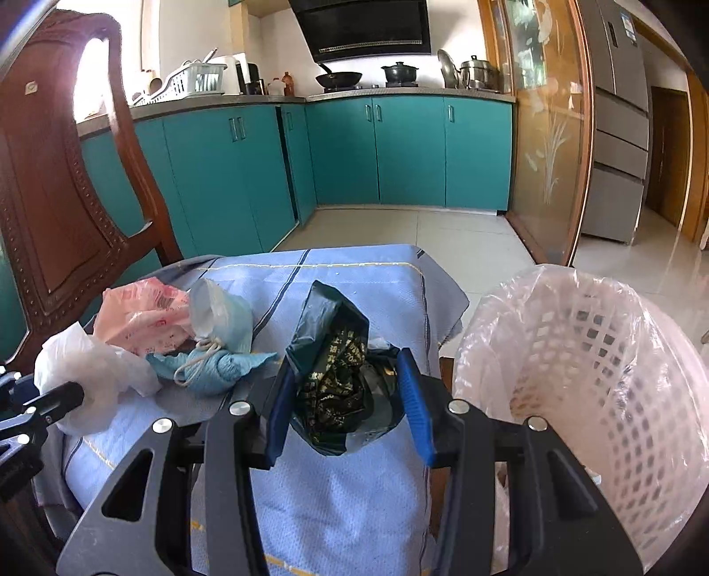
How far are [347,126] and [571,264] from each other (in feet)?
4.64

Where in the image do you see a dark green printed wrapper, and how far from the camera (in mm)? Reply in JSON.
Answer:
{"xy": [337, 367], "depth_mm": 108}

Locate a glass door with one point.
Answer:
[549, 133]

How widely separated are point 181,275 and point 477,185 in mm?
1650

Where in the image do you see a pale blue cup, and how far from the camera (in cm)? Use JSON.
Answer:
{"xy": [222, 314], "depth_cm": 21.3}

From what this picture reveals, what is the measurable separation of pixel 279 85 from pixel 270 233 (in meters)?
1.33

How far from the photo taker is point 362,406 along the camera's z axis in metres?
0.11

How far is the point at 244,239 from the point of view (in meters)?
1.08

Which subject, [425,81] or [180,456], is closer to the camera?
[180,456]

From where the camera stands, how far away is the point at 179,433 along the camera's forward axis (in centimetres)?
6.3

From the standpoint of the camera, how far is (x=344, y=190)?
1710 millimetres

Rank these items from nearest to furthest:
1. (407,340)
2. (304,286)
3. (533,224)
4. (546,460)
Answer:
1. (546,460)
2. (407,340)
3. (304,286)
4. (533,224)

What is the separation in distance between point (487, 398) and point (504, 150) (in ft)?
5.60

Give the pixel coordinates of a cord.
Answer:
[193, 363]

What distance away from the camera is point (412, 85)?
1395mm

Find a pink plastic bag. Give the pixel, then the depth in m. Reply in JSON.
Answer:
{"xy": [142, 319], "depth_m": 0.204}

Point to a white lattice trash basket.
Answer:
(589, 363)

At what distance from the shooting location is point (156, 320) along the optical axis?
213 mm

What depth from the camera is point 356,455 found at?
0.15 meters

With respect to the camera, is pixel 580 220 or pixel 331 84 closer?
pixel 580 220

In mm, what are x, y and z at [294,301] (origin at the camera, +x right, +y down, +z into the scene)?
(-62, 15, 295)

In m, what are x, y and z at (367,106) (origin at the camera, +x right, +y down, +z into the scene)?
(0.098, -1.078, 1.363)

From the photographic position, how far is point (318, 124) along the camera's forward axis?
4.863 feet
